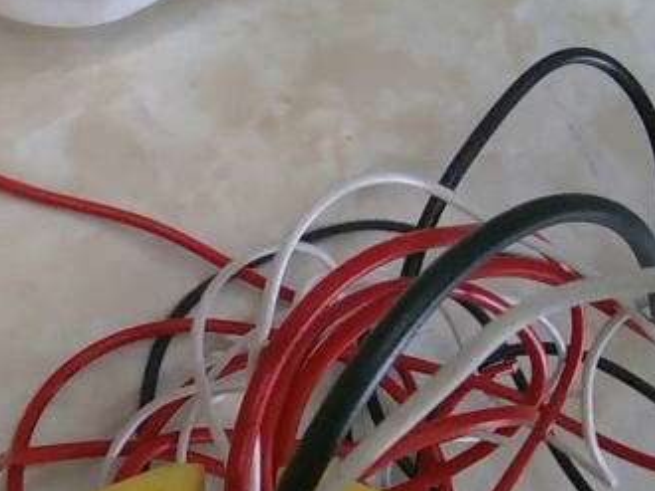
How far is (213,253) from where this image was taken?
190mm

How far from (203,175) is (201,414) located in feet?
0.206

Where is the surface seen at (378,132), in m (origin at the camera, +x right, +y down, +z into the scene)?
(0.015, -0.034, 0.237)

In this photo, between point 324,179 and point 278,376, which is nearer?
point 278,376

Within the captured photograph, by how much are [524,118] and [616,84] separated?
0.059m

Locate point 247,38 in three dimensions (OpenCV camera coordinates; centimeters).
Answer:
(-2.3, -6.0, 22.4)

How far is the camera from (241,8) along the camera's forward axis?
0.747 ft

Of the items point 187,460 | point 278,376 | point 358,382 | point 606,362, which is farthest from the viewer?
point 606,362

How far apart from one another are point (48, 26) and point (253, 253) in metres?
0.075

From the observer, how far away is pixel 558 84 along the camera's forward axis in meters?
0.293

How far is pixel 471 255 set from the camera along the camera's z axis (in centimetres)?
7.8

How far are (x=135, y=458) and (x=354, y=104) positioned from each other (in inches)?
4.95

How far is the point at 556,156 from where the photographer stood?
27.6 centimetres

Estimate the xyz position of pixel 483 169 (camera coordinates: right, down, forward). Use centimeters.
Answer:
(4.9, -2.4, 25.5)

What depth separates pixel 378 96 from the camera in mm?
243

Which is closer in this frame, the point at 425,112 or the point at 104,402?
the point at 104,402

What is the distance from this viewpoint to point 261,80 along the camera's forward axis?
0.221 m

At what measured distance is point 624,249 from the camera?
0.274 m

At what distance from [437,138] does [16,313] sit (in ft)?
0.465

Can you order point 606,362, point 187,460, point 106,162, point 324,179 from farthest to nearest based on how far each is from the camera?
point 606,362, point 324,179, point 106,162, point 187,460

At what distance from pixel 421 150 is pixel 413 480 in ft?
0.348

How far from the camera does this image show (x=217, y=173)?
0.202 meters

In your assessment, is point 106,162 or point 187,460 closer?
point 187,460
